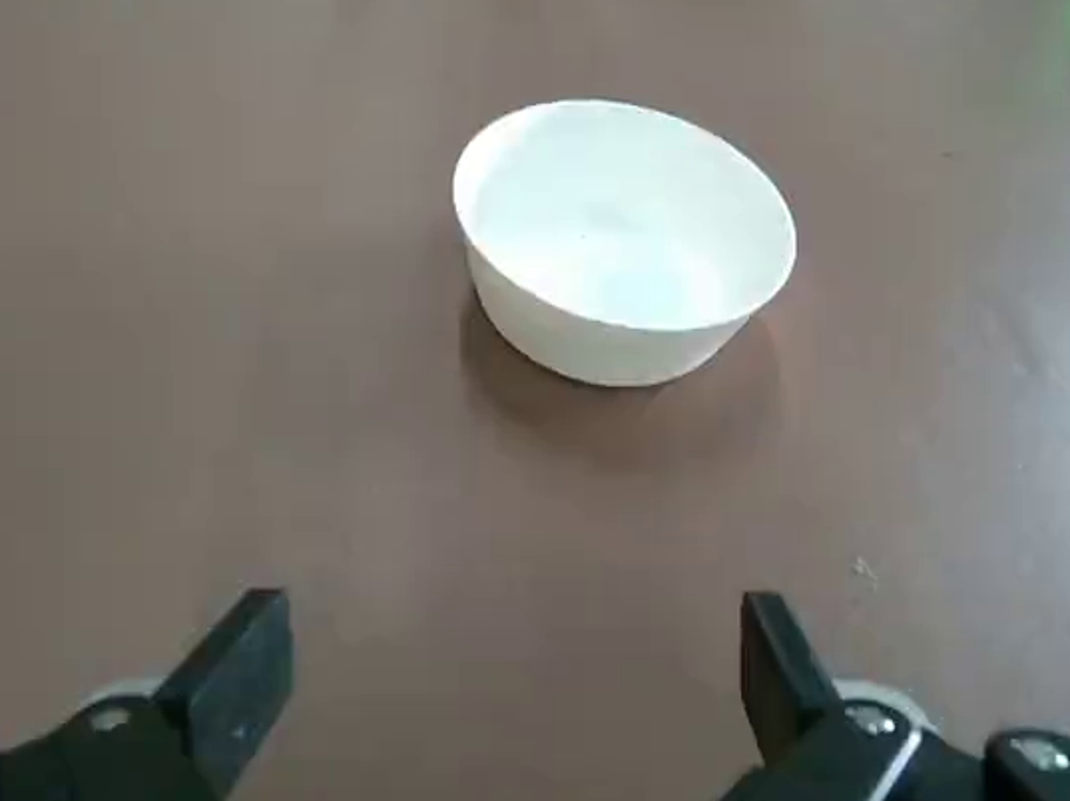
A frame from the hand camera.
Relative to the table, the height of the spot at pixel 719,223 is 2.2 centimeters.
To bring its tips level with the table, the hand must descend 6.1 centimeters.
